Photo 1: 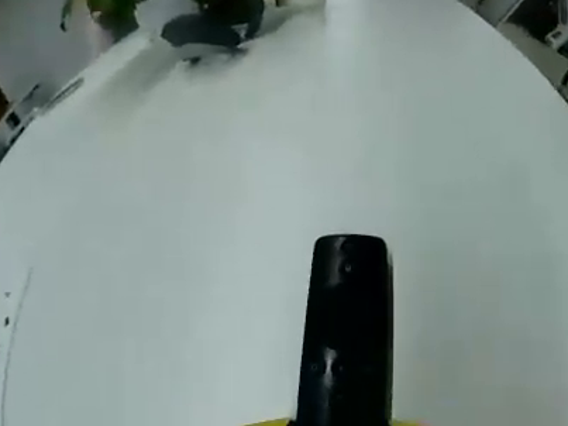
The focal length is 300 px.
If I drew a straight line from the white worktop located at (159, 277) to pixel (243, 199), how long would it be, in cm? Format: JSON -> {"estimate_cm": 7.9}
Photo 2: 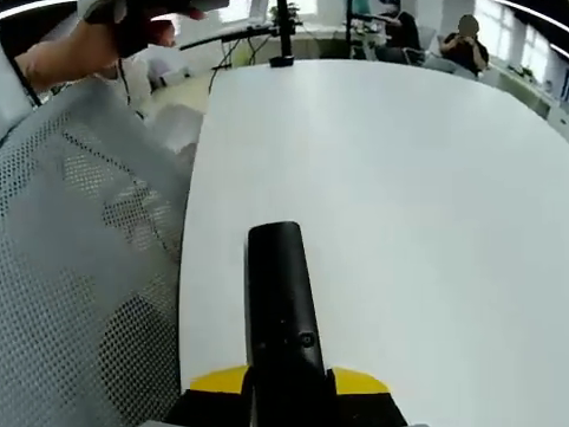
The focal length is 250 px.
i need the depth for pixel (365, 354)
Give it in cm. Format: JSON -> {"estimate_cm": 12.8}
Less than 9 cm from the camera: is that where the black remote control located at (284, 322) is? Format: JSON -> {"estimate": false}
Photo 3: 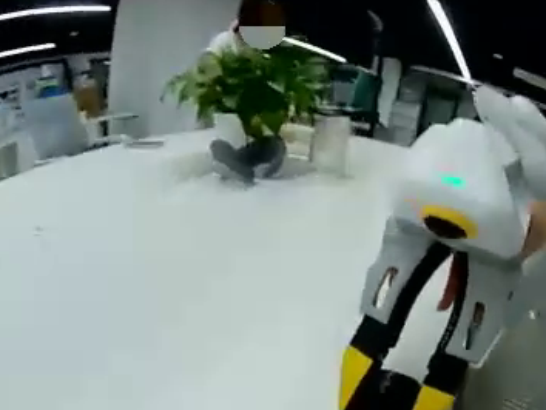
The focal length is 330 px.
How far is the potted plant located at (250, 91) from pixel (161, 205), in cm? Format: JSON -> {"estimate_cm": 31.6}
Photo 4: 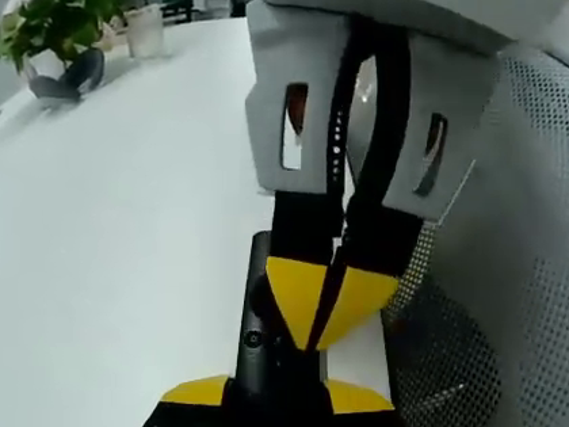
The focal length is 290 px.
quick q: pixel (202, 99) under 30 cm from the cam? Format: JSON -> {"estimate": false}
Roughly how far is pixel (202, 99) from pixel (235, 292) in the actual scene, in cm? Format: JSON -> {"estimate_cm": 29.6}
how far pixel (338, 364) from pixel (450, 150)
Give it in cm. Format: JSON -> {"estimate_cm": 11.8}
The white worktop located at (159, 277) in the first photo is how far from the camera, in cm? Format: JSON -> {"estimate_cm": 19.0}
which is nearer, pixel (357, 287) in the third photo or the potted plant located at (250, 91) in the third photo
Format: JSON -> {"estimate": "pixel (357, 287) in the third photo"}
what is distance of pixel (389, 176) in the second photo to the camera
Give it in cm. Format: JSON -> {"estimate_cm": 23.7}
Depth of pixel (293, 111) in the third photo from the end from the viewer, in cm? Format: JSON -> {"estimate_cm": 35.0}
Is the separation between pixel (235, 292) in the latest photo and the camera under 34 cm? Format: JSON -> {"estimate": true}
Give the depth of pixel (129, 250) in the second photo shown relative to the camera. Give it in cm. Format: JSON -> {"estimate_cm": 17.8}
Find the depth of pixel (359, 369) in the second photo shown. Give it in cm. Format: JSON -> {"estimate_cm": 12.2}
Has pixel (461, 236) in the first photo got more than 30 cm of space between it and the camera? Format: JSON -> {"estimate": false}
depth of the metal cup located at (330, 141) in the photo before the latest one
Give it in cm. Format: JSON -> {"estimate_cm": 76.4}
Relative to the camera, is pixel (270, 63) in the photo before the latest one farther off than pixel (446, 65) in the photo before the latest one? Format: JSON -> {"estimate": false}
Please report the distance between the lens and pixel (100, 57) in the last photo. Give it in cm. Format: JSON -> {"estimate_cm": 42.8}
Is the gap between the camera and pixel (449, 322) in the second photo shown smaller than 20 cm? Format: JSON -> {"estimate": true}
